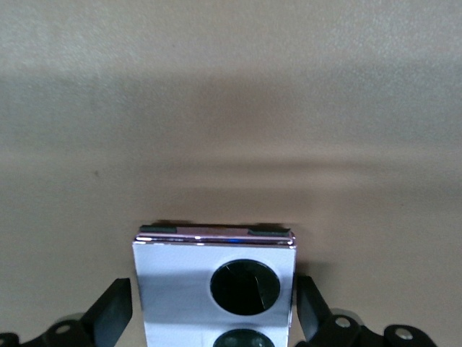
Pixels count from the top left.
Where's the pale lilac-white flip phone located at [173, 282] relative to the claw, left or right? left
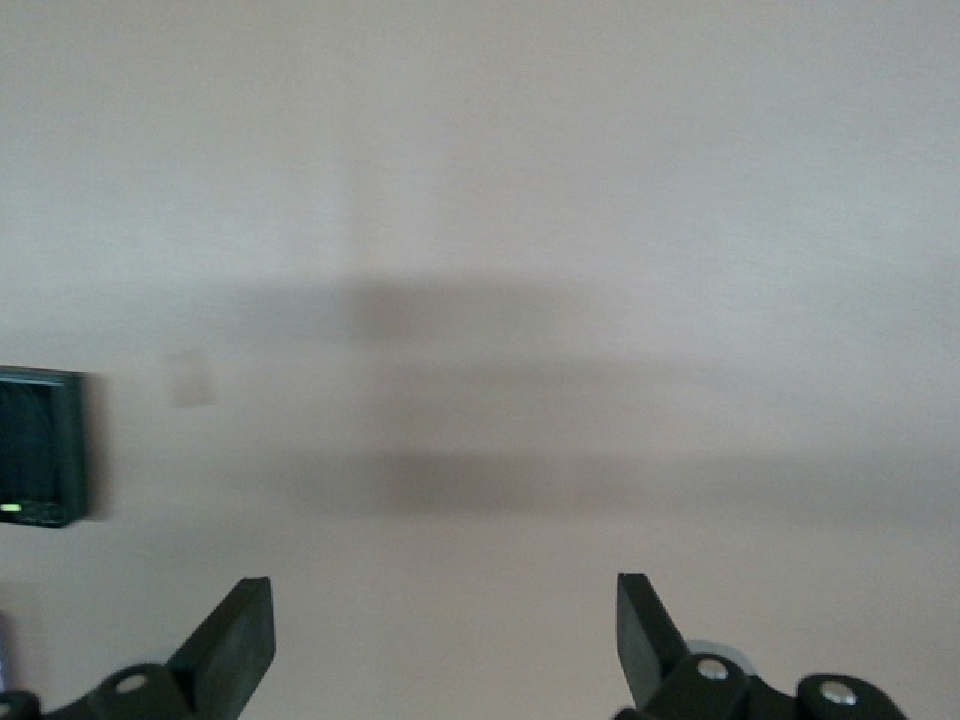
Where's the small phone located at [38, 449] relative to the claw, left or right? left
